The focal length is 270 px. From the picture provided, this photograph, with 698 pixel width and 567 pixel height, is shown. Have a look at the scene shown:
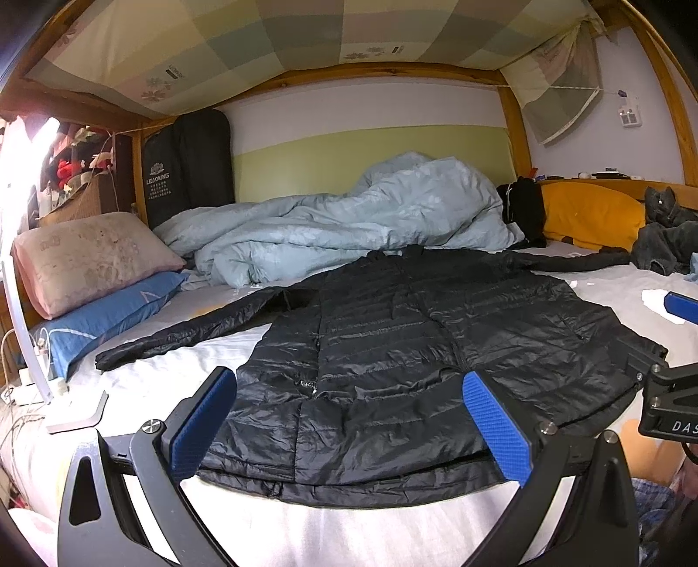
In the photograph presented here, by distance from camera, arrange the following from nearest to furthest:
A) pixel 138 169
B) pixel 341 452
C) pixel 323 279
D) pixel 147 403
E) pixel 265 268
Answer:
pixel 341 452, pixel 147 403, pixel 323 279, pixel 265 268, pixel 138 169

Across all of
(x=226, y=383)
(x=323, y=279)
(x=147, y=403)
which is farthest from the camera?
(x=323, y=279)

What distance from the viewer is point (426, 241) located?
810mm

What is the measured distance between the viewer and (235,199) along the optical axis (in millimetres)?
1126

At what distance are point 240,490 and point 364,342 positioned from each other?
231 millimetres

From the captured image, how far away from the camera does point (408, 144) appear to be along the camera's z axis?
1.087 metres

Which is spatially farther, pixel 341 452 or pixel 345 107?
pixel 345 107

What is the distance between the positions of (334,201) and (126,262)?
752mm

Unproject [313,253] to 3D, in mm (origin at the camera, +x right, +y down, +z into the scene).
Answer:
(-98, -109, 787)

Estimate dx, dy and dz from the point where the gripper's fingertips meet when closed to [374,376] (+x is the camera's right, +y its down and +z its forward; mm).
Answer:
(28, 53, 132)

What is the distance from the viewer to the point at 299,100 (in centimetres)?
100.1

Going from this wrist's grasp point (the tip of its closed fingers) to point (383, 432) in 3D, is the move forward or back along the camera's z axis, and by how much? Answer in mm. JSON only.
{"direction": "forward", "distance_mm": 53}

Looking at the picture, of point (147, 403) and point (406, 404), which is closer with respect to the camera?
point (406, 404)

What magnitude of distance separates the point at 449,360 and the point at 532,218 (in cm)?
91.3

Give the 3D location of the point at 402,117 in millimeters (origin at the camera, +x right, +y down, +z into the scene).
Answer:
(260, -808, 1048)

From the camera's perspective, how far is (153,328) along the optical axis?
0.564 meters

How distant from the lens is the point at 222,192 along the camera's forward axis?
1068 millimetres

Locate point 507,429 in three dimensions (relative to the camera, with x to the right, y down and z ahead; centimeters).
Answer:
(5.1, 4.5, 6.6)

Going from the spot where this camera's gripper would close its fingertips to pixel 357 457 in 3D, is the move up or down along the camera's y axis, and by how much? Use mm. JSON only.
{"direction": "down", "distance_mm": 86}

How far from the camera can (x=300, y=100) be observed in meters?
1.001

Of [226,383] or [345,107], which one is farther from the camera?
[345,107]

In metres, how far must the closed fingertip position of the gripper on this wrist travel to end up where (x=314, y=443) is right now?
0.102

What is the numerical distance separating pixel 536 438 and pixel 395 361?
22.7 centimetres

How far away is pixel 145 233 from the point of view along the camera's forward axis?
779 mm

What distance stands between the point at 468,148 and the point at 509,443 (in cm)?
138.6

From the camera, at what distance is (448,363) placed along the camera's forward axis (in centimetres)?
26.8

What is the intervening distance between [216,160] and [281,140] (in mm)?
313
